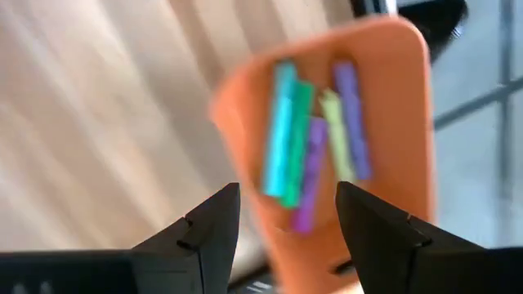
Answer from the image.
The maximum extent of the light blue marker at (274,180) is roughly 11.8 centimeters.
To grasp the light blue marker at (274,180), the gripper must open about 1.8 centimeters.
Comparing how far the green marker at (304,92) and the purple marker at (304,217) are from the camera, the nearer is the green marker.
